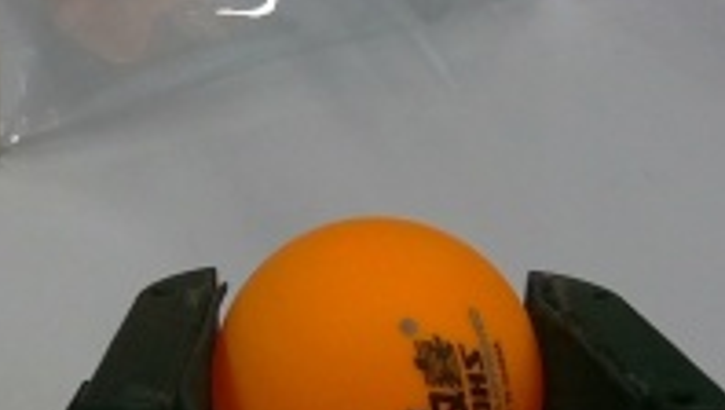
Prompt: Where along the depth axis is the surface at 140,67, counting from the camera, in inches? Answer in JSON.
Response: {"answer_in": 10.9}

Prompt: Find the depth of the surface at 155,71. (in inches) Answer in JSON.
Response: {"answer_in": 10.9}

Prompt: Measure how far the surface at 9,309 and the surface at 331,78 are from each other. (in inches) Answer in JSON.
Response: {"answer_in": 5.4}

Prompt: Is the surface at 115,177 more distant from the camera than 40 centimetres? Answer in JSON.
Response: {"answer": false}

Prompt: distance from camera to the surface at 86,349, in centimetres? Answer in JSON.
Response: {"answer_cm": 20.9}

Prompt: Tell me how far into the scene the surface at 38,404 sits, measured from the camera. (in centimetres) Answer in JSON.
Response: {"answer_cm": 19.8}

